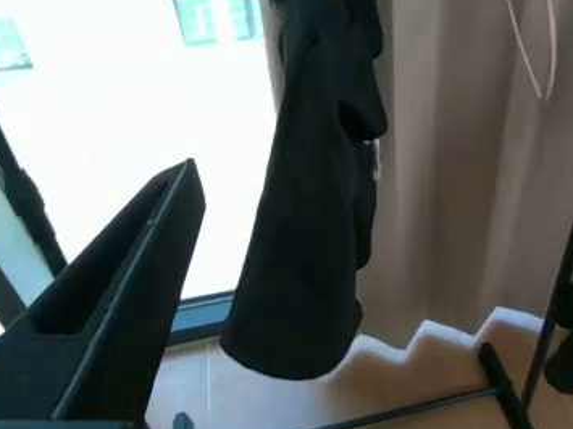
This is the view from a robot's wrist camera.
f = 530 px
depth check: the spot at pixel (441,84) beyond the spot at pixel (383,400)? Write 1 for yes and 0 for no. 0
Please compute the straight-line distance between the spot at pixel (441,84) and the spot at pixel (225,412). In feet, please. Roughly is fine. 3
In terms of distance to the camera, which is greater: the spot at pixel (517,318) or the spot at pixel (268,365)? spot at pixel (517,318)
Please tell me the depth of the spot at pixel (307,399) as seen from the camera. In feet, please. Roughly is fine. 4
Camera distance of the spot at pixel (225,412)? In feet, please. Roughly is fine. 4
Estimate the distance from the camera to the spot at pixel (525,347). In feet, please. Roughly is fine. 4
